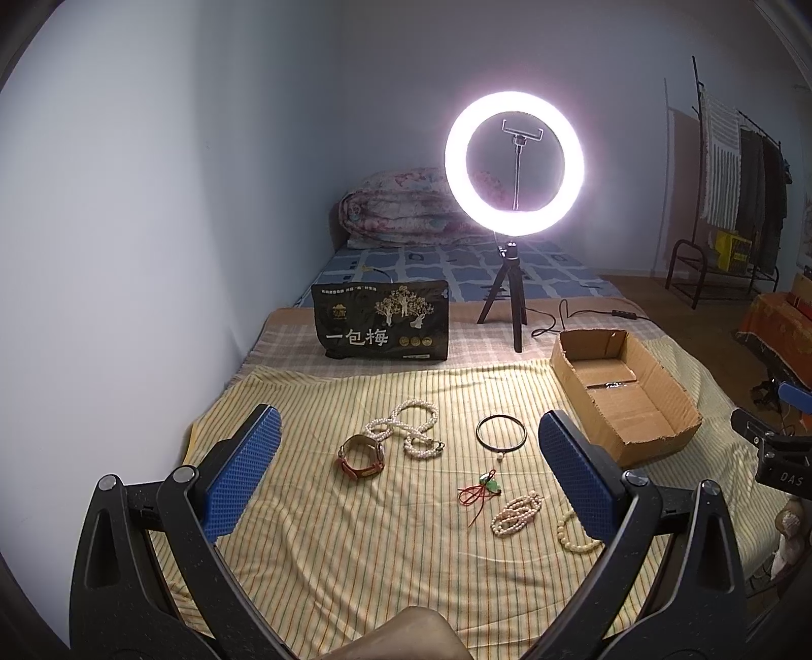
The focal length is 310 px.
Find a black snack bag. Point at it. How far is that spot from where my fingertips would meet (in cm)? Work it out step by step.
Where the fingertips would meet: at (406, 402), depth ≈ 13.1 cm
Black snack bag: at (401, 319), depth ≈ 53.5 cm
Ahead = object depth - fingertip depth = 53.5 - 13.1 = 40.4 cm
Right of the fingertips ≈ -0.9 cm
Down from the fingertips ≈ -3.7 cm
Total distance = √(ahead² + right² + down²) = √(40.4² + (-0.9)² + (-3.7)²) = 40.6 cm
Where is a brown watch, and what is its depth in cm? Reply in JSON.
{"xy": [359, 440], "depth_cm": 38.5}
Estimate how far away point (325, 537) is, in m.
0.270
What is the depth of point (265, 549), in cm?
24.6
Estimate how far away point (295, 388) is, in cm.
49.2
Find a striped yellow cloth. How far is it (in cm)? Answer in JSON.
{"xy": [331, 555], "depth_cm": 25.1}
